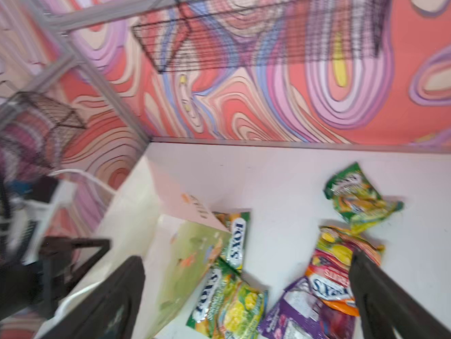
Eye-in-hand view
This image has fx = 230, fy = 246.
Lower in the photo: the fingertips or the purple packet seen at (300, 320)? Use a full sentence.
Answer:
In the photo, the purple packet seen at (300, 320) appears lower than the fingertips.
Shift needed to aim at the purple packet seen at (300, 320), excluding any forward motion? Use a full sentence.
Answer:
In the wrist camera view, aligning the jaws with the purple packet seen at (300, 320) takes a move of 10.6cm right and 36.6cm down.
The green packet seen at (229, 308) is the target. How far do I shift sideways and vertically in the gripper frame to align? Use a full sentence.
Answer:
The alignment correction needed for the green packet seen at (229, 308) in gripper coordinates is 2.2cm left and 40.2cm down.
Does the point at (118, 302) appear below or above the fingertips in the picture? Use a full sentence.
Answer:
In the picture, the point at (118, 302) is below the fingertips.
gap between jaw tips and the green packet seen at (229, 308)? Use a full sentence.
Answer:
The separation between the fingertips and the green packet seen at (229, 308) measures 45.0cm.
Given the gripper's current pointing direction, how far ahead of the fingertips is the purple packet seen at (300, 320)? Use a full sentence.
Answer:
Along where the gripper points, the separation between its tips and the purple packet seen at (300, 320) is 16.2cm.
